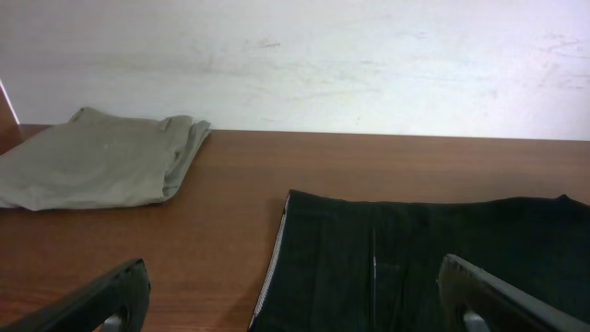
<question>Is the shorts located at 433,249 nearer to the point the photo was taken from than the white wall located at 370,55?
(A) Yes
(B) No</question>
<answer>(A) Yes</answer>
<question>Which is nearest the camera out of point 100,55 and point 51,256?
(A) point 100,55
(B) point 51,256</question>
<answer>(B) point 51,256</answer>
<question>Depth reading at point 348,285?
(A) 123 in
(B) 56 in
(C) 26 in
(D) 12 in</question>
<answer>(D) 12 in</answer>
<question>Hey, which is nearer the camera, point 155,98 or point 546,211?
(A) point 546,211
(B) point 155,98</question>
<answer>(A) point 546,211</answer>
